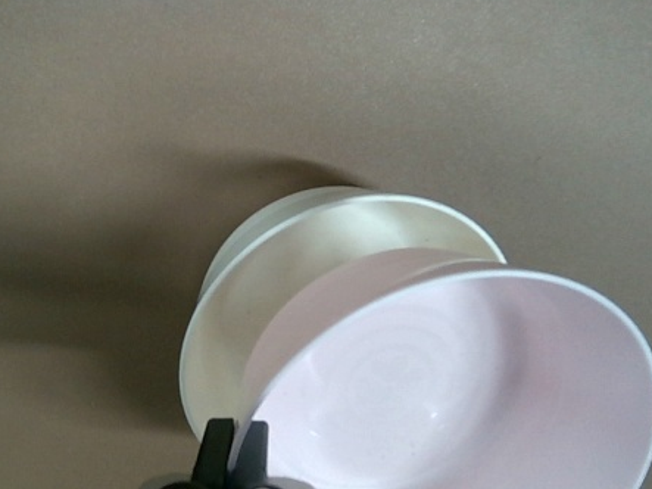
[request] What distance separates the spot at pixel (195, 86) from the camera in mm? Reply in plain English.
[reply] Approximately 184 mm.
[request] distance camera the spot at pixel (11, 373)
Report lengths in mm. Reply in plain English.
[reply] It's roughly 200 mm from the lens.
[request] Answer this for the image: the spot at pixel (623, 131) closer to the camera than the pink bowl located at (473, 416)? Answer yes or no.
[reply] no
